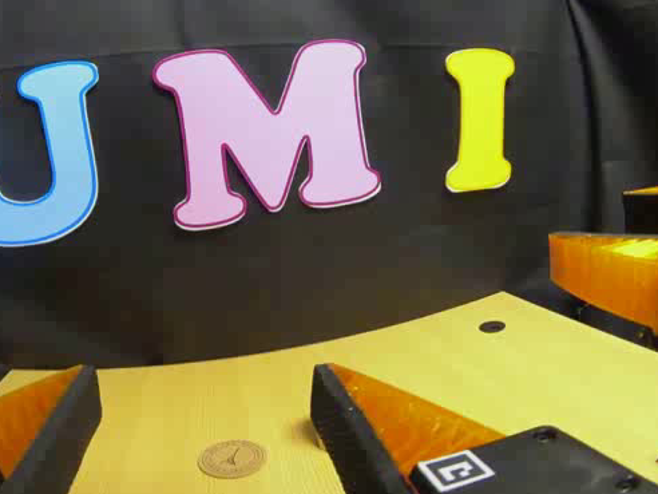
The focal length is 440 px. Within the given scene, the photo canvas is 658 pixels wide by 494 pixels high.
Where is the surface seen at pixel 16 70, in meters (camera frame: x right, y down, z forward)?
(-0.480, -0.310, 0.484)

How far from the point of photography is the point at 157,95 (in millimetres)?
580

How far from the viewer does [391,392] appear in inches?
5.37

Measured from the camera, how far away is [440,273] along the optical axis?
33.47 inches

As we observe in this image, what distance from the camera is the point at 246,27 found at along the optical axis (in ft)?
1.97

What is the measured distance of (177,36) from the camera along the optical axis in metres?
0.57

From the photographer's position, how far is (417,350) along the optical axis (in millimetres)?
800

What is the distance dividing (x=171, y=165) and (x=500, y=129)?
2.071 feet

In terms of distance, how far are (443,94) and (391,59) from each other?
0.12 m

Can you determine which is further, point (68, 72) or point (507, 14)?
point (507, 14)

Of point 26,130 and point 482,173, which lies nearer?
point 26,130

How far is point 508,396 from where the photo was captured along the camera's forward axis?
603mm

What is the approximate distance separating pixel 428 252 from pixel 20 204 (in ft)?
2.40

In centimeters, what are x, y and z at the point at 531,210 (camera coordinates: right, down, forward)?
(45.9, -6.9, 88.1)

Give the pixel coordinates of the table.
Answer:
(554, 358)

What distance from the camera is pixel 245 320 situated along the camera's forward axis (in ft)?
2.46

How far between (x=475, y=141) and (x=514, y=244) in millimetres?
282

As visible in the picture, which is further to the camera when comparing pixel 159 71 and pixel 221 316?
pixel 221 316
